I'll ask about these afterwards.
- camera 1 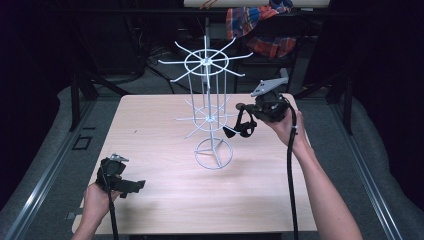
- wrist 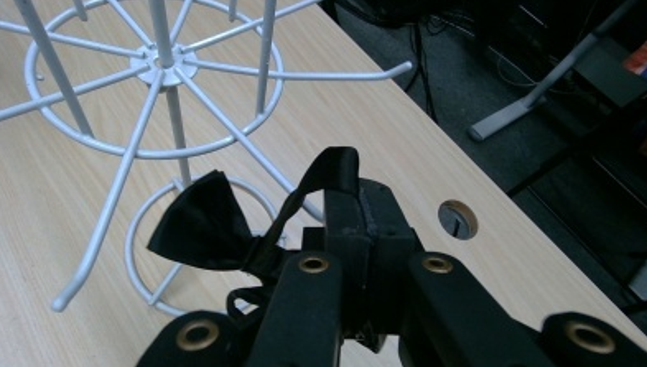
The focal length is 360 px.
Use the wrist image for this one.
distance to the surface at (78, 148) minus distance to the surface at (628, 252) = -90.1 cm
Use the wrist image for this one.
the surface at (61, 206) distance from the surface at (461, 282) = 35.4 cm
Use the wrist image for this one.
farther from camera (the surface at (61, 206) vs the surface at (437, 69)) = the surface at (437, 69)
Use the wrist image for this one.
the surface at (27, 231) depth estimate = 29.5 cm
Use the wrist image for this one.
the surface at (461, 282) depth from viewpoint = 6.6 cm
